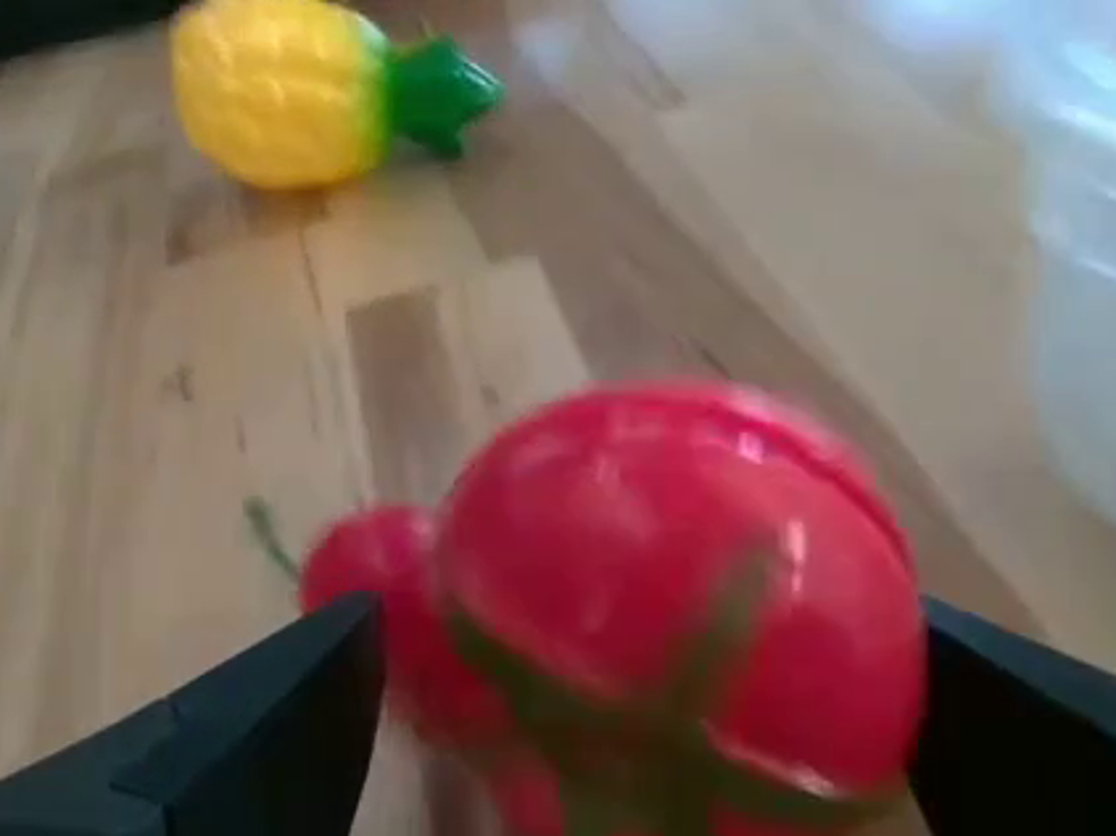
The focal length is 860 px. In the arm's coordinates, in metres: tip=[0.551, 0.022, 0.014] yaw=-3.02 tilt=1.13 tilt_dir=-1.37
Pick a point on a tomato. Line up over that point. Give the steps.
Tomato: at (663, 505)
Where the gripper would land: (632, 620)
Offset right in the picture ~ 0.005 m
Offset up in the picture ~ -0.008 m, ignoring height (the point only appears above the landing spot because of the viewpoint)
Picture right, in the arm's axes = (cos(yaw), sin(yaw)) = (cos(-3.02), sin(-3.02)) = (-0.993, -0.121)
Picture up, in the arm's axes = (-sin(yaw), cos(yaw)) = (0.121, -0.993)
Move = offset right * picture right + offset up * picture up = 0.005 * (-0.993, -0.121) + (-0.008) * (0.121, -0.993) = (-0.006, 0.007) m
Goal = tip + move = (0.551, 0.022) + (-0.006, 0.007) = (0.545, 0.029) m
Distance to move = sqrt((-0.006)**2 + 0.007**2) = 0.009 m
Lined up before moving (within 0.02 m)? 0.009 < 0.02, so yes
